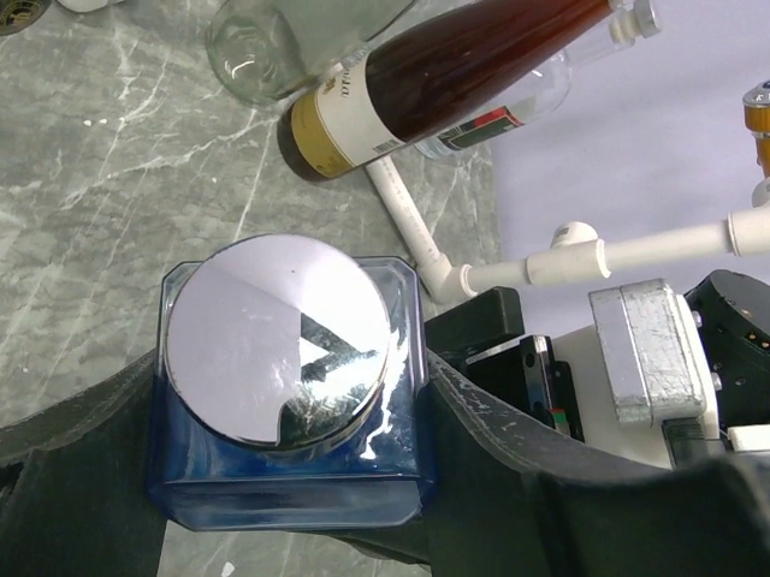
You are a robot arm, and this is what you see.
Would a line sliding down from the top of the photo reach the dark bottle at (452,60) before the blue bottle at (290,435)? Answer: yes
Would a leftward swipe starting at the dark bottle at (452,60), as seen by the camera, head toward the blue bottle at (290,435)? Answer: yes
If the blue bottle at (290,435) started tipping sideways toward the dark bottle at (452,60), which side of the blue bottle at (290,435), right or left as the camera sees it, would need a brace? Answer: right
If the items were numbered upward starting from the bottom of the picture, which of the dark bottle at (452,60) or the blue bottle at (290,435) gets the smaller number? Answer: the blue bottle
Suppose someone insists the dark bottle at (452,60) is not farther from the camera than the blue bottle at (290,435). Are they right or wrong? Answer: wrong
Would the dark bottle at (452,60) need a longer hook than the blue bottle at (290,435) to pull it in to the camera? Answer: yes
